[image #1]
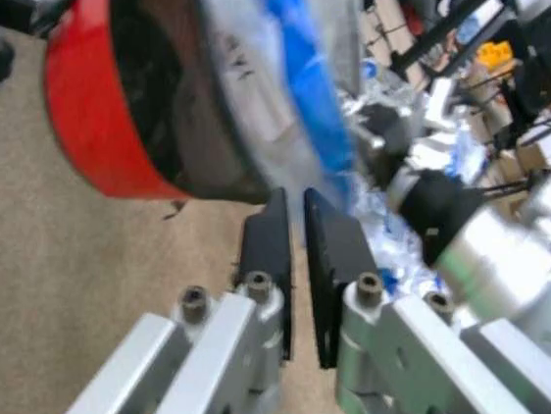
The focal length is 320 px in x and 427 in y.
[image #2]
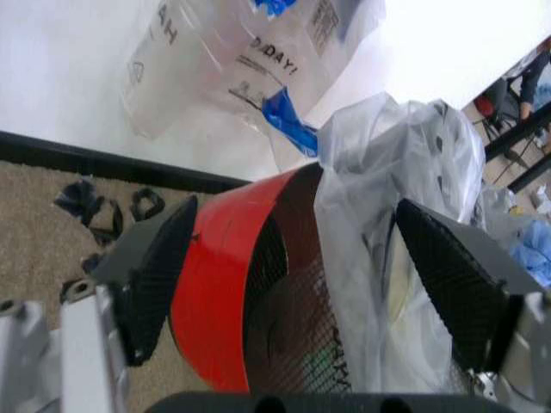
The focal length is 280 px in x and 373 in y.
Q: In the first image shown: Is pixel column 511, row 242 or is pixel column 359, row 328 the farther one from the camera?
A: pixel column 511, row 242
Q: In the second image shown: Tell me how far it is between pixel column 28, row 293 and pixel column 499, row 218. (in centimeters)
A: approx. 133.9 cm
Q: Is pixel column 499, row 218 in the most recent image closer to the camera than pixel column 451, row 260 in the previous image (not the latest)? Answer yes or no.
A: no
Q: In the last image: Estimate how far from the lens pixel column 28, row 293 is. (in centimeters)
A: approx. 38.8 cm
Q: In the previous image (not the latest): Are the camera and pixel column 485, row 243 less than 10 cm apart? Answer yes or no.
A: no
